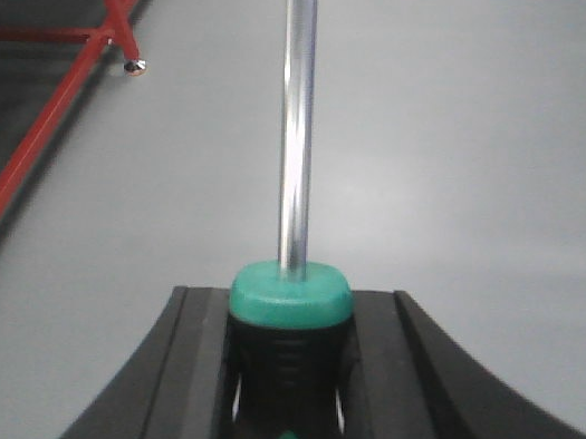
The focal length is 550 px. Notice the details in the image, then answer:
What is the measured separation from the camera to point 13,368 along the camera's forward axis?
1286 millimetres

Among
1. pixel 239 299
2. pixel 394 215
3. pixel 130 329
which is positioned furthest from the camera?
pixel 394 215

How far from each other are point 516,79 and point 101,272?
4.438 feet

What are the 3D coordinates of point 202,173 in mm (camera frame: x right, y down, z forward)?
(-257, -133, 1574)

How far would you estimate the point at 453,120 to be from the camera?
1.640m

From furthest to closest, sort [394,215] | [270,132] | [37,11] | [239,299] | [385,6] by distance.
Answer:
[385,6] > [37,11] > [270,132] > [394,215] > [239,299]

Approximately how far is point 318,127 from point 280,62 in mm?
289

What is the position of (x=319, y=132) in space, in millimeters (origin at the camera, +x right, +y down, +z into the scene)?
(80, -261, 1629)

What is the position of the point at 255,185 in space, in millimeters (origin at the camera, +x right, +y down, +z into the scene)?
(-105, -96, 1536)

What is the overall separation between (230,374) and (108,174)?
5.220 feet

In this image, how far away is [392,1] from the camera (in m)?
2.021

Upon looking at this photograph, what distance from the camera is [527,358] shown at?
1211 millimetres

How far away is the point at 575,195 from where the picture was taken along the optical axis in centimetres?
144.6

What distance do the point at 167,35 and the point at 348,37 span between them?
2.120 feet

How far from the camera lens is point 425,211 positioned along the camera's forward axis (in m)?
1.453

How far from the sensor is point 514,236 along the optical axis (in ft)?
4.550

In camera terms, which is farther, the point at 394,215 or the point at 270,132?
the point at 270,132

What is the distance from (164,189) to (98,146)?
28.6cm

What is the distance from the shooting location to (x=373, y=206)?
1476 mm

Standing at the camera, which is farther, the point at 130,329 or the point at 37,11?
the point at 37,11

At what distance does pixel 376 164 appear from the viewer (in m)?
1.559

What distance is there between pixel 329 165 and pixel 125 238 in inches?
23.32

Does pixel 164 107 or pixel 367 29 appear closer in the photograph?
pixel 164 107
